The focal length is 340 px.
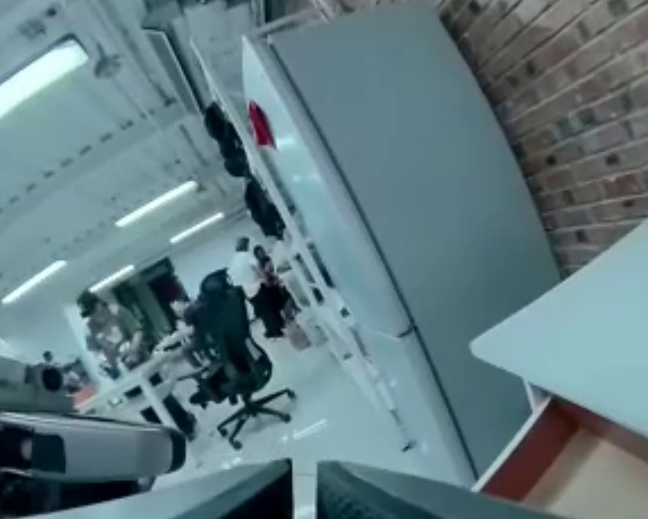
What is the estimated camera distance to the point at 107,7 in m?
1.712

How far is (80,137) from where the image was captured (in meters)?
2.724

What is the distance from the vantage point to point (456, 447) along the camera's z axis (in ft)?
2.959

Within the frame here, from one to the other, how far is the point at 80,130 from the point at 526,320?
3.570 metres

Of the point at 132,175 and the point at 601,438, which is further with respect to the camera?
the point at 132,175

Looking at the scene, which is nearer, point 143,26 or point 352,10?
point 352,10

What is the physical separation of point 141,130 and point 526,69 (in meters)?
3.382

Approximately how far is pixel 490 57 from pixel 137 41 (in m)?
2.462

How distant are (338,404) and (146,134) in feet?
10.082

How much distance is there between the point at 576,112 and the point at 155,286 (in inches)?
143.33

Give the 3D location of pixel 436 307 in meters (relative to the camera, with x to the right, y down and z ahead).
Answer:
(0.299, 0.124, 0.888)

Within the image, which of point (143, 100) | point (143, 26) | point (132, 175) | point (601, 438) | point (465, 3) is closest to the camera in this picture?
point (601, 438)

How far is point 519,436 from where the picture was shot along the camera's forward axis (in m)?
0.463

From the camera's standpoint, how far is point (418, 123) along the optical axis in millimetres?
892

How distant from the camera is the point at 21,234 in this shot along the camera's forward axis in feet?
10.124

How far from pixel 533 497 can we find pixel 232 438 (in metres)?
2.114

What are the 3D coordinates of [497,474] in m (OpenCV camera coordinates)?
(0.278, 0.331, 0.451)

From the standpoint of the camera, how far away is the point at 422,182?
0.888m

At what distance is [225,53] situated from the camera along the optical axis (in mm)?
1373

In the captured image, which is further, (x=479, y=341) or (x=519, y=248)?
(x=519, y=248)

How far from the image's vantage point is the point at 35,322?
326.4cm

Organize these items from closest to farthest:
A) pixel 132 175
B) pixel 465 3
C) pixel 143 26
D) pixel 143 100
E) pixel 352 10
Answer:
1. pixel 465 3
2. pixel 352 10
3. pixel 143 26
4. pixel 143 100
5. pixel 132 175

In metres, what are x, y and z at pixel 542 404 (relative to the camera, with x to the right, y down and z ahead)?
(0.353, 0.225, 0.473)
